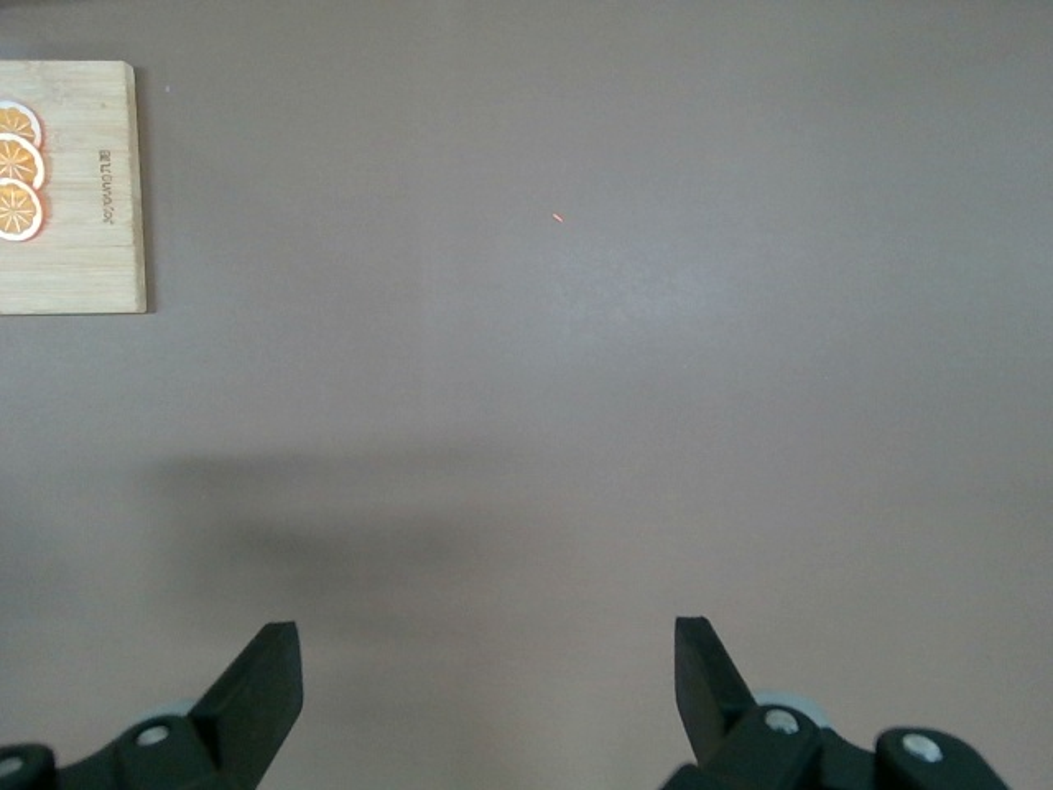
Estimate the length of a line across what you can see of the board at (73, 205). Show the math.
Real size: about 23.7 cm
Endpoints: (73, 61), (73, 313)
Size in the image = 313 - 61 = 252 px
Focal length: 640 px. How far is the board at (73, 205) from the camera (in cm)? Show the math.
Distance from the camera = focal length * real size / size in the image = 640 * 23.7 / 252 = 60.2 cm
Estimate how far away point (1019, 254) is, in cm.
63.3
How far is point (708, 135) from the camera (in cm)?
62.3
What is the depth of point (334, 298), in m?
0.63
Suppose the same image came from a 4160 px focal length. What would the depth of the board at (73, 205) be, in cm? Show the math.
Distance from the camera = focal length * real size / size in the image = 4160 * 23.7 / 252 = 391.2 cm
